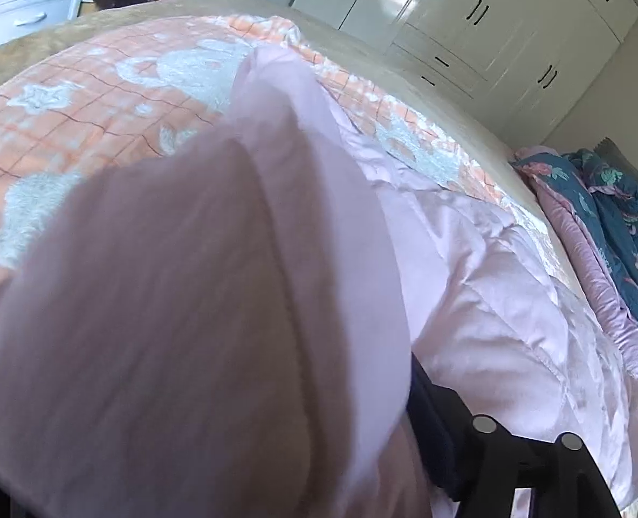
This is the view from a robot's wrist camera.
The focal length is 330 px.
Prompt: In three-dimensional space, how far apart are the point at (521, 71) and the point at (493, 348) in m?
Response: 2.912

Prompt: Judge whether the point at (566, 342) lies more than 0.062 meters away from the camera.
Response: Yes.

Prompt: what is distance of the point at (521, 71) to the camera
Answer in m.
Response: 1.994

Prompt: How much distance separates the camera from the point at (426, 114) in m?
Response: 0.834

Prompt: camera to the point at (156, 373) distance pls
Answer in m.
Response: 0.077

